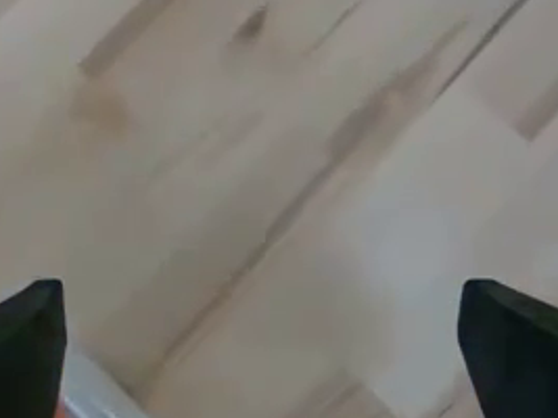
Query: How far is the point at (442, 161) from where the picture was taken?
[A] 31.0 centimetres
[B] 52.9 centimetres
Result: A
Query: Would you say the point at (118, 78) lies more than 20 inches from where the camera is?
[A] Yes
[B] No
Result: B
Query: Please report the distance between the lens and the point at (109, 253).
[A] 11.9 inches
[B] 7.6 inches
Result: A
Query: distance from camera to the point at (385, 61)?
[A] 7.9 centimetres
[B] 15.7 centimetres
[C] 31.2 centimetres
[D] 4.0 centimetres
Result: C
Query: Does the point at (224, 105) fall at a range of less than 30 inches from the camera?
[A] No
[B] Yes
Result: B
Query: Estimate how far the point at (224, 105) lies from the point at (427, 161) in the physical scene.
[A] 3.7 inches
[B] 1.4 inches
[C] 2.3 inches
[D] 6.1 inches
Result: A
